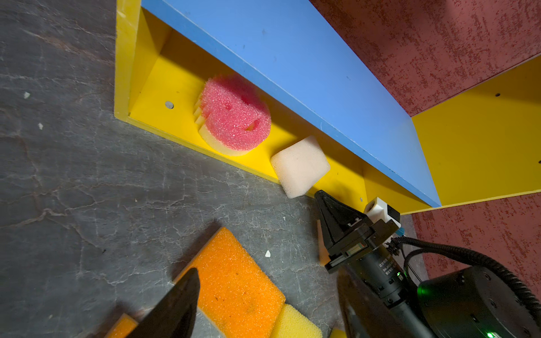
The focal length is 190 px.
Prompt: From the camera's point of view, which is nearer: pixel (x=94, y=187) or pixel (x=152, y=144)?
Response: pixel (x=94, y=187)

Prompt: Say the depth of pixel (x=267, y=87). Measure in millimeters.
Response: About 156 mm.

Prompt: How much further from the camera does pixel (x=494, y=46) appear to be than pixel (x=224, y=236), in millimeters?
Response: Approximately 301 mm.

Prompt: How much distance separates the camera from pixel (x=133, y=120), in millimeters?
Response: The camera is 206 mm from pixel (x=133, y=120).

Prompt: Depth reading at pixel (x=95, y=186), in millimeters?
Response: 177 mm or so.

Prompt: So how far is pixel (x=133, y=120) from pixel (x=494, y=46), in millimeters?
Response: Estimated: 859 mm.

